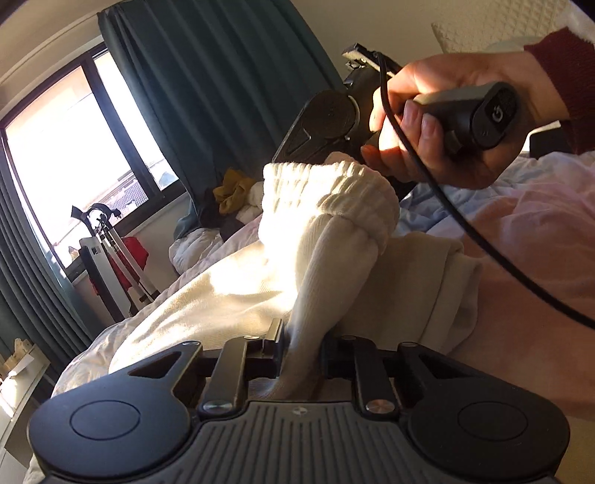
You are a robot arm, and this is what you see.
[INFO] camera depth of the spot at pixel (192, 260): 1080 mm.
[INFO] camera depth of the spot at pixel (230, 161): 1512 mm.
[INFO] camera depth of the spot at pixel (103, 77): 1226 mm.
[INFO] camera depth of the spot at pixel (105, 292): 769 mm.
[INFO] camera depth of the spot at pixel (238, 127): 1517 mm.
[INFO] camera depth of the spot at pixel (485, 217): 222 mm.
